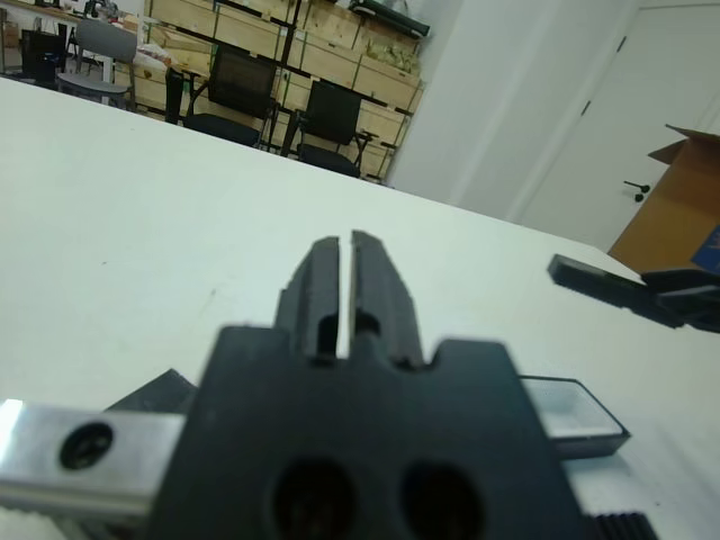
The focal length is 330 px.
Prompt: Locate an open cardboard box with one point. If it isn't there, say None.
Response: (x=675, y=190)

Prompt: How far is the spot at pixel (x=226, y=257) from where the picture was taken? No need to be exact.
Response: 0.3 m

